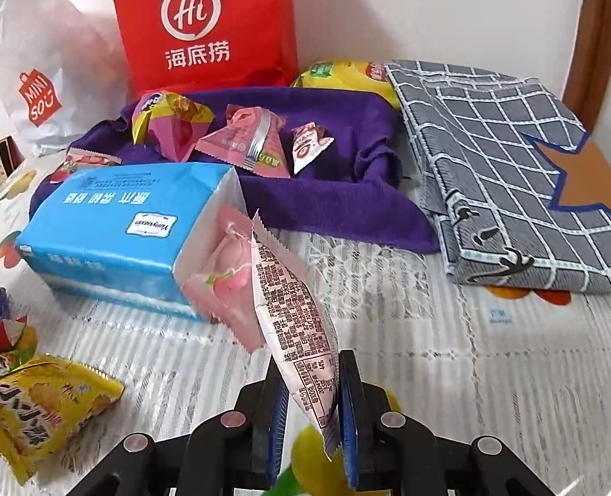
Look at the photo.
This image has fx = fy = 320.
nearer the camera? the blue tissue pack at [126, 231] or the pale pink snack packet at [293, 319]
The pale pink snack packet

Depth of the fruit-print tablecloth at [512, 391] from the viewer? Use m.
0.134 m

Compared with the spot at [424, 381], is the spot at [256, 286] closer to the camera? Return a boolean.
True

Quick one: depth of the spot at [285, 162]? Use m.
0.259 m

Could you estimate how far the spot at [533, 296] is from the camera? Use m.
0.177 m

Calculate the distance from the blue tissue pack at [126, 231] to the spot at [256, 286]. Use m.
0.097 m

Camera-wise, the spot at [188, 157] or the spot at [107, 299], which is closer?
The spot at [107, 299]

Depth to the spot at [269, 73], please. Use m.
0.349 m

